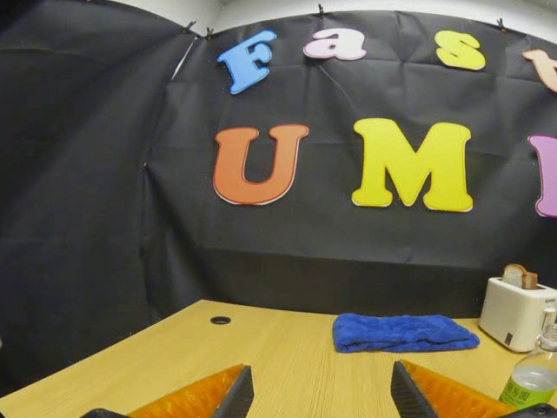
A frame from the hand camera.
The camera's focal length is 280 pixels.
measured distance the surface at (x=162, y=161) to the surface at (x=389, y=277) (cm) = 82
depth at the surface at (x=390, y=327) (cm) = 52
extra camera distance the surface at (x=247, y=117) compared to the surface at (x=113, y=385) (cm) = 59
the surface at (x=390, y=327) / the surface at (x=247, y=117) distance (cm) = 82
the surface at (x=82, y=216) distance from lens (cm) = 70
estimated depth of the surface at (x=343, y=271) (cm) = 69
